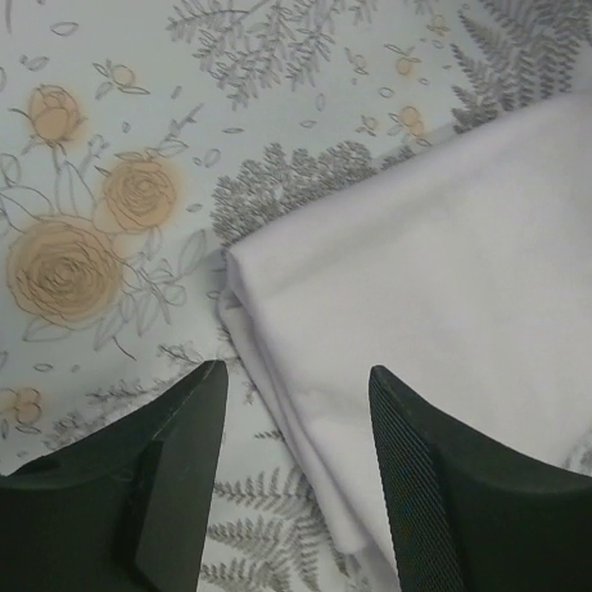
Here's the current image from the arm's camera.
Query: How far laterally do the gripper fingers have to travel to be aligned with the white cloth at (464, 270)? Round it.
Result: 8 cm to the right.
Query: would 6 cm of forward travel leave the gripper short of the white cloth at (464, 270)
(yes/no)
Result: Yes.
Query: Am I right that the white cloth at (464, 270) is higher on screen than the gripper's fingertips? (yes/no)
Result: Yes.
